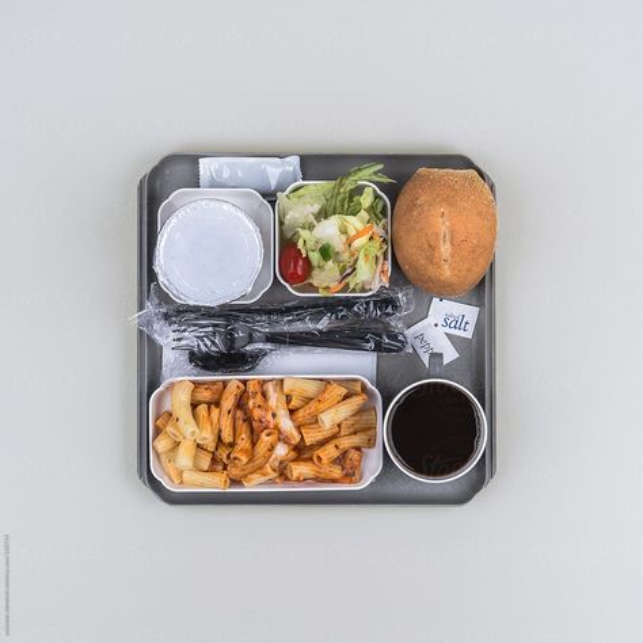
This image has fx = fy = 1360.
Query: How far would I have to move to get from the rigatoni pasta located at [263, 432] to the plastic coffee cup located at [436, 427] in a straight line?
Options: 0.241 metres | 0.064 metres | 0.124 metres
Result: 0.124 metres
Query: From this vantage point, how far off is the gray plastic tray?
Options: 1.010 metres | 1.880 metres
Result: 1.010 metres
Query: How far does pixel [508, 410] sit from the gray plastic tray located at [387, 366]?
Options: 0.048 metres | 0.105 metres
Result: 0.105 metres
Query: Compute the depth of the crusty bread roll located at [444, 229] in camera coordinates.
Options: 0.329 metres | 0.561 metres | 0.956 metres
Result: 0.956 metres
Query: What depth would a depth sensor at the camera report for pixel [463, 422]?
Options: 0.269 metres | 0.977 metres | 0.513 metres
Result: 0.977 metres
